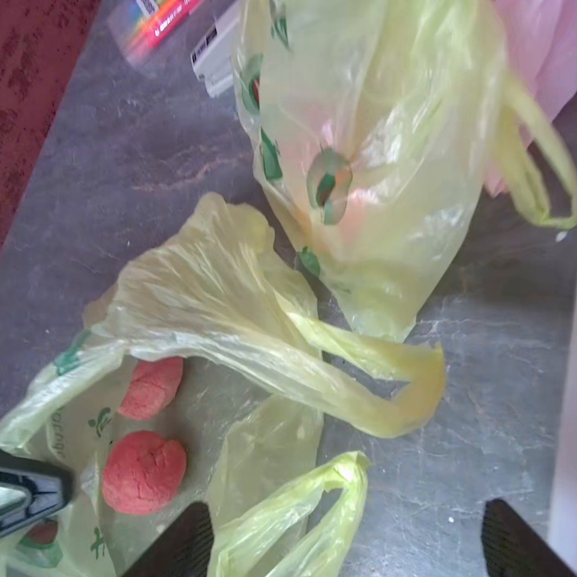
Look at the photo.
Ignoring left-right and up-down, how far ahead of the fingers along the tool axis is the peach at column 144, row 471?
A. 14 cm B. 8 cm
A
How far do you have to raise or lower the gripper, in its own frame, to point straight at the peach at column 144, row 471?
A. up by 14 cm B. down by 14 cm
B
